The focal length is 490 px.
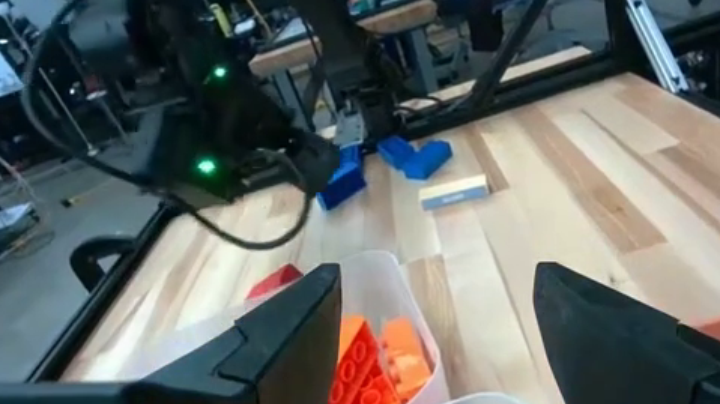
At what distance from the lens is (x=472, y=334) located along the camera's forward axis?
0.358 meters

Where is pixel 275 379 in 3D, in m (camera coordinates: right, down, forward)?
(-0.011, 0.023, 0.065)

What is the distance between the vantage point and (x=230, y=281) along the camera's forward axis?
555 millimetres

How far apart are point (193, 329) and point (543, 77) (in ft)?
1.956

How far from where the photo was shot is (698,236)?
35.6cm

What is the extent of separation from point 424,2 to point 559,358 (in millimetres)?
2004

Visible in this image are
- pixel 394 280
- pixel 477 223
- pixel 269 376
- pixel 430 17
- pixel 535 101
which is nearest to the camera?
pixel 269 376

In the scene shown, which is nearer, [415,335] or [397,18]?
[415,335]

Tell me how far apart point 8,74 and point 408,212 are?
4.652 metres

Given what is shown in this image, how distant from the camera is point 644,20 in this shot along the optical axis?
608 millimetres

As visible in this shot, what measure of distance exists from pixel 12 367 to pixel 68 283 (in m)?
0.693

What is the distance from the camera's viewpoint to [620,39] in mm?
647

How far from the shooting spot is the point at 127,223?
138.08 inches

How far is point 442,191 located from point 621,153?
0.192 meters

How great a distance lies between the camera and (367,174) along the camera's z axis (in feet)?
2.214

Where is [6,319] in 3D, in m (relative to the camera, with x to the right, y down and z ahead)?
(-1.976, 0.658, 2.839)

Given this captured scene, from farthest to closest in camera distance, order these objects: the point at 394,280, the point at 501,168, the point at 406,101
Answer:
the point at 406,101 → the point at 501,168 → the point at 394,280

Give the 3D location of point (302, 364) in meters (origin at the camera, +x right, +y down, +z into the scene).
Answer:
(-0.009, 0.025, 0.076)

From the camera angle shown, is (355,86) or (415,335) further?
(355,86)

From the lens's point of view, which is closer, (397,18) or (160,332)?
(160,332)

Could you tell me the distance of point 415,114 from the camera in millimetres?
740

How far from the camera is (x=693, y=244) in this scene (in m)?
0.352

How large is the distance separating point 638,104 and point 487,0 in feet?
5.844
